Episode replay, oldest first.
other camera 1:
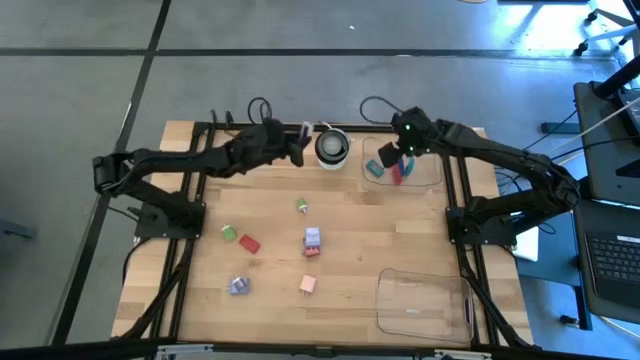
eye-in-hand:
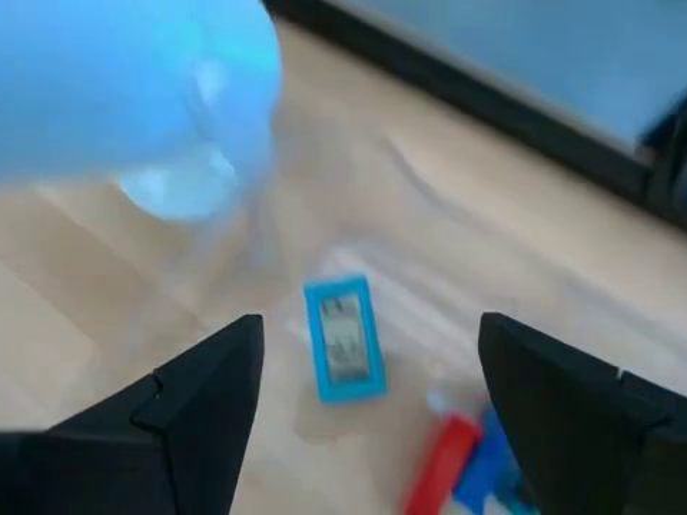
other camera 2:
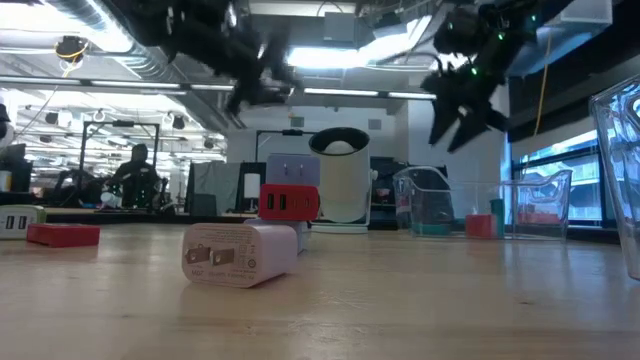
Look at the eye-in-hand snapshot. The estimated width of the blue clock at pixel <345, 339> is 34 millimeters.
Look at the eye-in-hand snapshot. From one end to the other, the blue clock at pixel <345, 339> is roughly 64 millimeters.
